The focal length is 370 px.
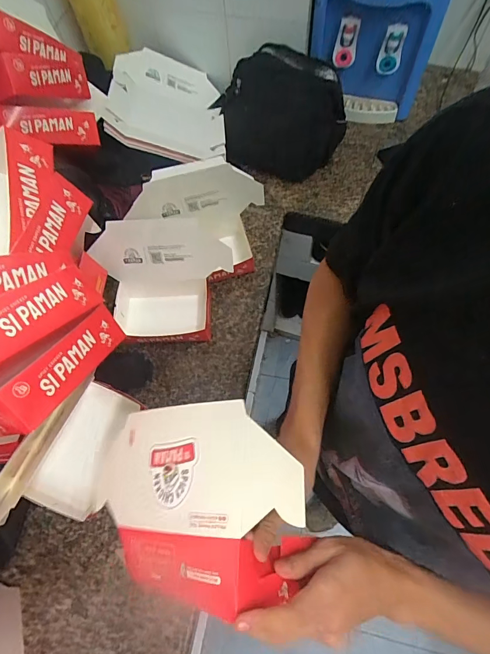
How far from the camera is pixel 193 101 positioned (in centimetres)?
96.8

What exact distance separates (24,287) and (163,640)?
1.824ft

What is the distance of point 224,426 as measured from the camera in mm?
371

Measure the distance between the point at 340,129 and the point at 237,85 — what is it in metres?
0.262

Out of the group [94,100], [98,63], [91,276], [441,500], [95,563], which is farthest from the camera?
[98,63]

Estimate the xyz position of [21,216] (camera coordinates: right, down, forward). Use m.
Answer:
(-0.266, -0.132, 0.441)

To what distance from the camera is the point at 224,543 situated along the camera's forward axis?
324 mm

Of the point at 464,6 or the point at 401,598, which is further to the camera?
the point at 464,6

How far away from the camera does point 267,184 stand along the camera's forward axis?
894 millimetres

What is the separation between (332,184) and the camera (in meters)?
0.874

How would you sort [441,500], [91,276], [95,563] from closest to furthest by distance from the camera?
[441,500], [95,563], [91,276]

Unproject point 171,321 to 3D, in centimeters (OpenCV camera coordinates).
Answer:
(-16.5, -1.3, 83.6)

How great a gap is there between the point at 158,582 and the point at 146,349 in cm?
43.7

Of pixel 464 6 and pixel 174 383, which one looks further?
pixel 464 6

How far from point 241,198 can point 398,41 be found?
462 mm

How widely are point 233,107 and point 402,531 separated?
36.79 inches

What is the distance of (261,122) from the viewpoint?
0.829m

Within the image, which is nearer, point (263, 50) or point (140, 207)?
point (140, 207)

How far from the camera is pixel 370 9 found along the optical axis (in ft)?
2.413

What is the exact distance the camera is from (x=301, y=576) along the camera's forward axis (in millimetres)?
329

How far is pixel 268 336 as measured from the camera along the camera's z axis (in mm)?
1597

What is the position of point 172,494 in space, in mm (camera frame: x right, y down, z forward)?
(-72, 168, 372)

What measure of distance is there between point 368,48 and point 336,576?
0.985 metres
